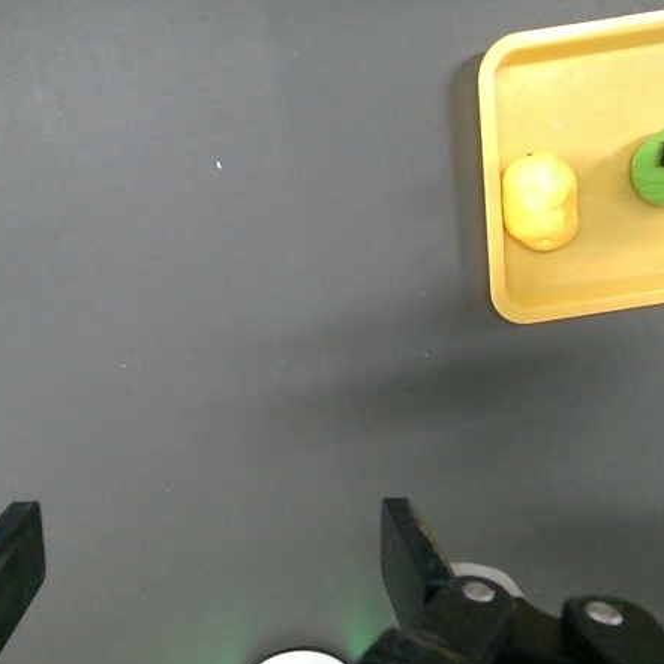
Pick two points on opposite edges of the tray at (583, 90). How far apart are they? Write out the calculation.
Physical size ≈ 26.6 cm
Opposite edges: (600, 22), (616, 309)
Size in the image = √((616 - 600)² + (309 - 22)²) = 287 px
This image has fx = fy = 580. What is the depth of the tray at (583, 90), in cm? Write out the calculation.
Depth = focal length · physical size / size in the image = 580 · 26.6 / 287 = 53.8 cm
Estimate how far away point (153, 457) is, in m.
0.616
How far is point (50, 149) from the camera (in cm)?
54.5
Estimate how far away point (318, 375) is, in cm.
60.0
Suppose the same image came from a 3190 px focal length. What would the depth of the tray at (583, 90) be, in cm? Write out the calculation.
Depth = focal length · physical size / size in the image = 3190 · 26.6 / 287 = 295.7 cm
